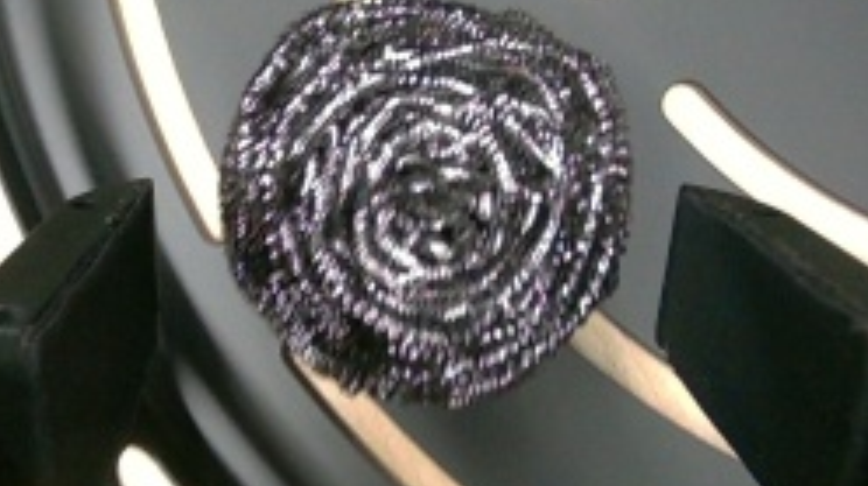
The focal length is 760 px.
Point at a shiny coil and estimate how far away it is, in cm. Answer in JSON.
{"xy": [425, 159], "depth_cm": 10.4}
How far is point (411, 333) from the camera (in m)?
0.106
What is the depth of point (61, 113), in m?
0.145
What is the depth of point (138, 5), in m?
0.145
